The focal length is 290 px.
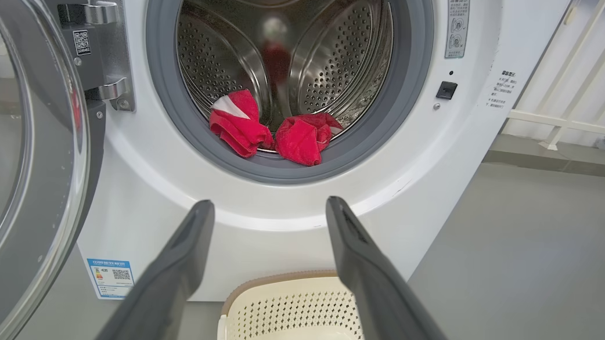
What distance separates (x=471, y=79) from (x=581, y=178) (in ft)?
4.535

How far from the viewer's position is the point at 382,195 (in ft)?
1.393

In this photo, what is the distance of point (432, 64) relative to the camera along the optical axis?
336 mm

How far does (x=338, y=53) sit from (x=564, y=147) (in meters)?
1.267

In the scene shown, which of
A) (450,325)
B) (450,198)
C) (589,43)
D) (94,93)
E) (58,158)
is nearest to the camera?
(58,158)

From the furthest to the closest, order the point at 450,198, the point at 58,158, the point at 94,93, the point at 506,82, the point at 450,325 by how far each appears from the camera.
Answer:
the point at 450,325 > the point at 450,198 > the point at 506,82 > the point at 94,93 > the point at 58,158

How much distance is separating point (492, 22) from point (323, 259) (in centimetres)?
38.5

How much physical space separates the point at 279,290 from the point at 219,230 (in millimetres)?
142

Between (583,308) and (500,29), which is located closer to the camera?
(500,29)

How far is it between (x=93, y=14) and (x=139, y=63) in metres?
0.062

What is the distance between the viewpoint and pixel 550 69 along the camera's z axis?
113.0cm

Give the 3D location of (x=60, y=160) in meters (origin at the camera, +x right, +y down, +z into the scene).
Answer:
(-0.150, -0.006, 0.162)

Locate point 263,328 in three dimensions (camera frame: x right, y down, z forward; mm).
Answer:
(-65, 263, 478)

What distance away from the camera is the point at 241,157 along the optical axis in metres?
0.383

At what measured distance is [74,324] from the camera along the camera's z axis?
16.78 inches

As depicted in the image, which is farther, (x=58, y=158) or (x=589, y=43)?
(x=589, y=43)

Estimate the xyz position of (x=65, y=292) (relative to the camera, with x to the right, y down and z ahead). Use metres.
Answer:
(-0.412, 0.215, 0.462)

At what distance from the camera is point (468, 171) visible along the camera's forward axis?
413mm

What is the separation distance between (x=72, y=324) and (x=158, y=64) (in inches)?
17.53

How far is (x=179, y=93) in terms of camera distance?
0.298 m

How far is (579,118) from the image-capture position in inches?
48.40

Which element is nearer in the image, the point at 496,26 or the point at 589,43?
the point at 496,26

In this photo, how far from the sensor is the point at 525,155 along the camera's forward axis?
120.0cm
